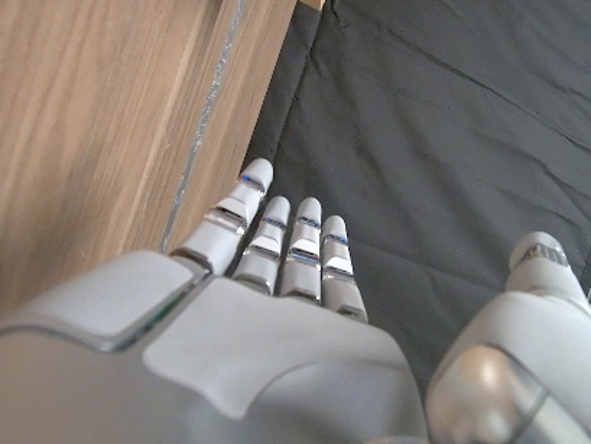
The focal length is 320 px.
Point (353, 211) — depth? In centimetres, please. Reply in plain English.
From the viewpoint of this photo, point (353, 211) is 63.8 cm away.
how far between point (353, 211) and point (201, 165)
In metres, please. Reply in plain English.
A straight line from point (353, 211) to point (201, 165) would be 0.337 m long.
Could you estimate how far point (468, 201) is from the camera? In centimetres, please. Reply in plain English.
Looking through the camera, point (468, 201) is about 65.6 cm away.
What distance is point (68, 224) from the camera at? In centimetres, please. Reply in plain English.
The distance between the lens and point (68, 224) is 20.9 cm.
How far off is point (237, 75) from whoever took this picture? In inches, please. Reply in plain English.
The depth of point (237, 75) is 16.0 in.
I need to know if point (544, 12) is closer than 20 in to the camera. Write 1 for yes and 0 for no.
0
